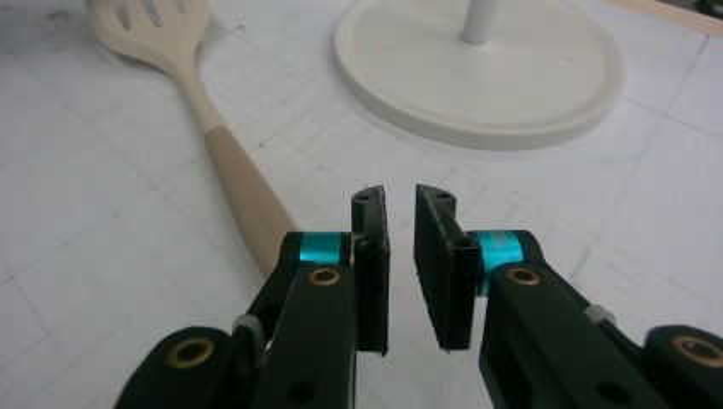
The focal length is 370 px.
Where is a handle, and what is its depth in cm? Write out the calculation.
Pixel: (261, 218)
Endpoints: (231, 207), (269, 187)
Size in pixels = √((269 − 231)² + (207 − 187)²) = 43 px
Actual size ≈ 2.1 cm
Distance = focal length × actual size / size in pixels = 370 × 2.1 / 43 = 18.1 cm
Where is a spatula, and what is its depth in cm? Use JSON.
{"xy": [159, 34], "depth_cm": 26.5}
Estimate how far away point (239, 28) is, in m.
0.300
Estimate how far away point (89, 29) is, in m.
0.297
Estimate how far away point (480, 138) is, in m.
0.215
